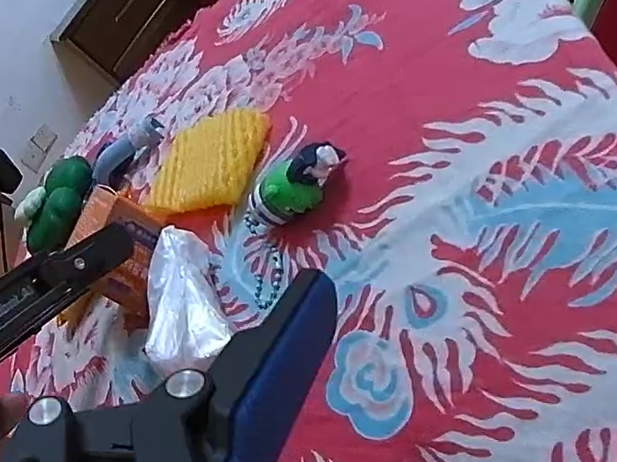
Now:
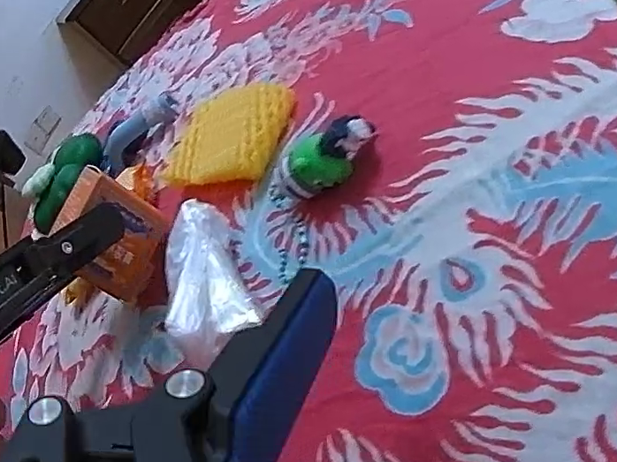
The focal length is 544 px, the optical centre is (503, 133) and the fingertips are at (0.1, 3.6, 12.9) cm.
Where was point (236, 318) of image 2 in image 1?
[213, 343]
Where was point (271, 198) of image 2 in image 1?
[247, 224]
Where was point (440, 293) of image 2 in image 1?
[405, 320]
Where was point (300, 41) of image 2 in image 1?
[277, 64]
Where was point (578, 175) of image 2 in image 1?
[539, 201]
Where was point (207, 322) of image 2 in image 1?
[185, 348]
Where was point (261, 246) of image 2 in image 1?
[238, 270]
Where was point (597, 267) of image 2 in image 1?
[555, 295]
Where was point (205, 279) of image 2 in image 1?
[183, 305]
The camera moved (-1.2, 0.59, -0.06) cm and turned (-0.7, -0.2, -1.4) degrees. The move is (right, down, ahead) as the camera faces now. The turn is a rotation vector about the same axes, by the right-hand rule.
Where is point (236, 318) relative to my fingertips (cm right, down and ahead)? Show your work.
Same point in image 1: (213, 343)
Lens distortion: too large to triangulate
Estimated depth ≈ 17.0 cm
Right of the camera ≈ -9.6 cm
Down from the camera ≈ 6.6 cm
Offset = (right, down, depth) − fingertips = (-9.6, 6.6, 17.0) − (0.1, 3.6, 12.9) = (-9.7, 3.0, 4.1) cm
Between the fingers? no
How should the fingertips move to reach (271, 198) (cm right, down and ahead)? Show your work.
Same point in image 1: (247, 224)
Lens distortion: too large to triangulate
Estimated depth ≈ 22.4 cm
Right of the camera ≈ -10.2 cm
Down from the camera ≈ 2.9 cm
Offset = (right, down, depth) − fingertips = (-10.2, 2.9, 22.4) − (0.1, 3.6, 12.9) = (-10.3, -0.7, 9.5) cm
Between the fingers? no
